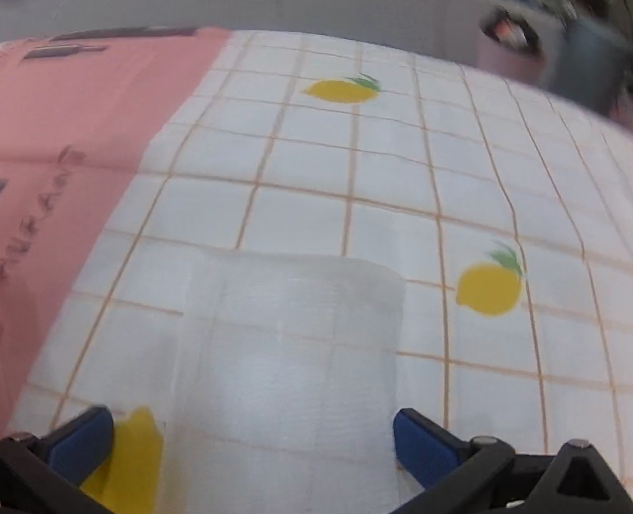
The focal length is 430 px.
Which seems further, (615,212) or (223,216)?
(615,212)

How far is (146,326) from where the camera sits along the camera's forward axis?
164 mm

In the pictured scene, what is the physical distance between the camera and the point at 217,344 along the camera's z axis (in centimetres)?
16.3

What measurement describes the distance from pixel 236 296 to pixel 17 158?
18.7 centimetres

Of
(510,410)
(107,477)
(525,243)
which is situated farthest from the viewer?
(525,243)

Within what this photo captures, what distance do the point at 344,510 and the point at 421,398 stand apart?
0.053 meters

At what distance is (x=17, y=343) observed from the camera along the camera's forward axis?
0.491ft

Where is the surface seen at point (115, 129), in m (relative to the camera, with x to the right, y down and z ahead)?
(-0.127, -0.087, 0.253)

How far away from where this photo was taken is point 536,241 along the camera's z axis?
0.746 ft

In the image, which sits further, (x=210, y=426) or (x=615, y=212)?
(x=615, y=212)

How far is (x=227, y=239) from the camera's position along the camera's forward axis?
199mm

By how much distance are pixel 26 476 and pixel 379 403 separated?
0.125 metres

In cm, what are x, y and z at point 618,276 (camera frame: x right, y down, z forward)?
(18.9, 0.5, 22.1)

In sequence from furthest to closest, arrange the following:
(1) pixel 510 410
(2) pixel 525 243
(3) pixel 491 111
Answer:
(3) pixel 491 111 > (2) pixel 525 243 > (1) pixel 510 410

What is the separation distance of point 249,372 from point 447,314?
0.297 ft

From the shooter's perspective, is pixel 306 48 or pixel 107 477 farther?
pixel 306 48

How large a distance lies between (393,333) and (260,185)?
0.105 m

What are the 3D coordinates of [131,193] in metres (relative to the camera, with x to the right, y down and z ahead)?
(-0.096, -0.035, 0.213)

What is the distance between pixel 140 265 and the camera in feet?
0.602

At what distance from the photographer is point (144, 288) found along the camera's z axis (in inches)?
6.90

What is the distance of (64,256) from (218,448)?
11.9 centimetres

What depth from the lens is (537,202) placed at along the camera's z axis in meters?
0.251

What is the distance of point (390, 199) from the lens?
0.231 m
